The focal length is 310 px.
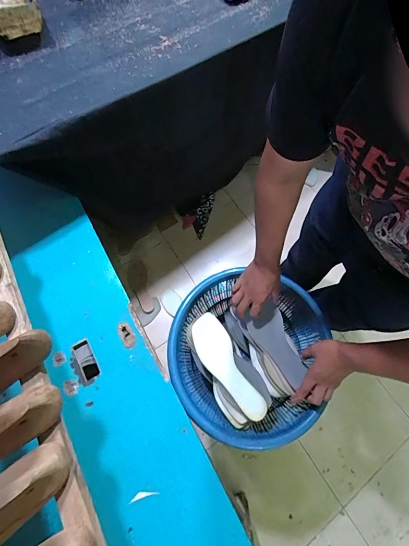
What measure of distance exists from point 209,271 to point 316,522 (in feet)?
3.051

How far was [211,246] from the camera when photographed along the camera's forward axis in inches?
56.80

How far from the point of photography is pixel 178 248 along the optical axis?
143.4 cm

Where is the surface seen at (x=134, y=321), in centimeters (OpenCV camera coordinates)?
(-16.3, 10.2, 75.7)

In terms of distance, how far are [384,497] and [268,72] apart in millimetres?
1466

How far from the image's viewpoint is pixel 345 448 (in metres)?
1.213

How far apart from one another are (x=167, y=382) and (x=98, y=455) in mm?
180

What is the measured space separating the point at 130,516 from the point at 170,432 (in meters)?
0.142

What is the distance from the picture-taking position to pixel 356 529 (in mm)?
1140

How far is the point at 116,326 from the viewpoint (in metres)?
0.752

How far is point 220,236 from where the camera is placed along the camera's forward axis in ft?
4.752

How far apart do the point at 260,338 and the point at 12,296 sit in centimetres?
52.6

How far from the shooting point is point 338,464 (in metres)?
1.196

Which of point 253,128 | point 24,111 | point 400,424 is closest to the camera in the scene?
point 24,111

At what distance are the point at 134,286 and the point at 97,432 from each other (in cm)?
71.3

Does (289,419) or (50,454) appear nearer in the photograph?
(50,454)

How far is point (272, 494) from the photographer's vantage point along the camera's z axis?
3.801 ft

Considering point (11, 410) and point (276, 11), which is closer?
point (11, 410)

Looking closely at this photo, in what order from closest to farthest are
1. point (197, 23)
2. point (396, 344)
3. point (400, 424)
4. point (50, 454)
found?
point (50, 454)
point (396, 344)
point (197, 23)
point (400, 424)

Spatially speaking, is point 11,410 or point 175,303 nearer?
point 11,410

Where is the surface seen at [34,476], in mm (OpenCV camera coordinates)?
(-189, 219, 395)

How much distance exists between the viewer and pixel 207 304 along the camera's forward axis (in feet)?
2.885

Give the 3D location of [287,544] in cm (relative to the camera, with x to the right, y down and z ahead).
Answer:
(26.8, 83.3, 112.4)
